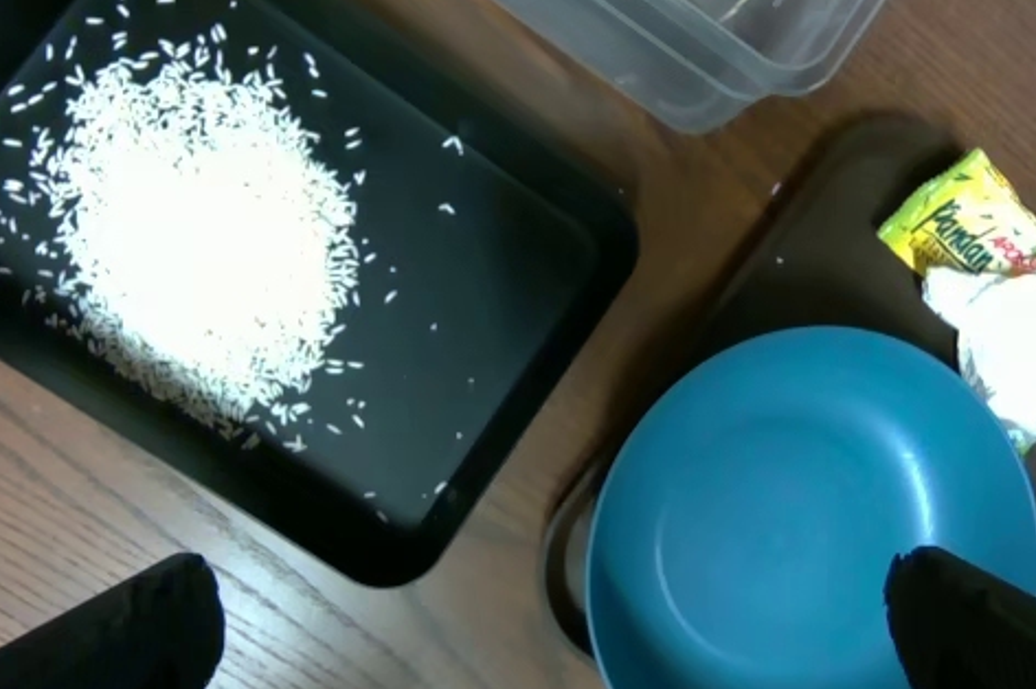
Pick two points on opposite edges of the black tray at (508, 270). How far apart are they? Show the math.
Physical span ≈ 20.8 cm
Edges: (93, 416), (356, 7)
Span in the image = √((356 - 93)² + (416 - 7)²) = 486 px
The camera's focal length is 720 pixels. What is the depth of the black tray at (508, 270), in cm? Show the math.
Distance from the camera = focal length × physical span / span in the image = 720 × 20.8 / 486 = 30.8 cm
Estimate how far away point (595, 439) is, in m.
0.331
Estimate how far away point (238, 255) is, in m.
0.308
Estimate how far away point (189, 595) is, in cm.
9.1
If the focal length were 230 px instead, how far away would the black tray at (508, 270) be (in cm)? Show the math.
Distance from the camera = focal length × physical span / span in the image = 230 × 20.8 / 486 = 9.8 cm
